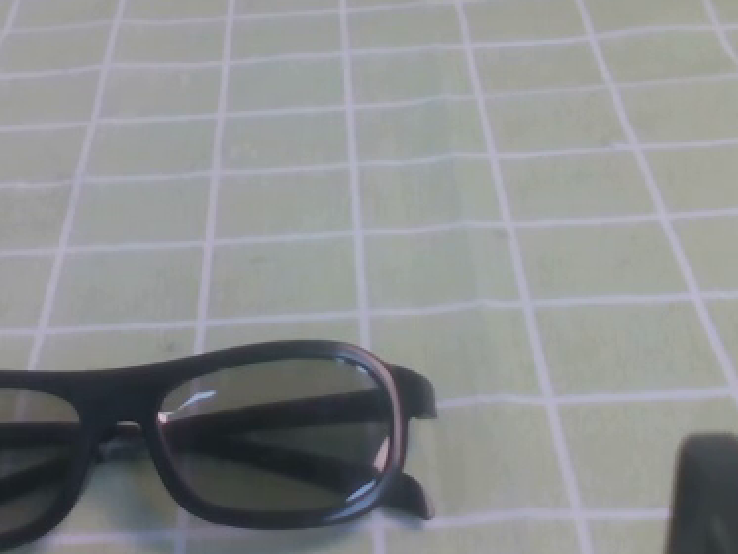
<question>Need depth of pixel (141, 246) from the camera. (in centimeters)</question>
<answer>39cm.</answer>
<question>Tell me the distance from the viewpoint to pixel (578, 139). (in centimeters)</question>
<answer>43cm.</answer>
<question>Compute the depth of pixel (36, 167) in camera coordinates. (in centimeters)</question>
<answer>44cm.</answer>
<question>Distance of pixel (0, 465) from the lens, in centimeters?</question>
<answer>31cm.</answer>
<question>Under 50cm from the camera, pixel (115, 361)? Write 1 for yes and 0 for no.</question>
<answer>1</answer>
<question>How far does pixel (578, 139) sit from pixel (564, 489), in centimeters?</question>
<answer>17cm.</answer>
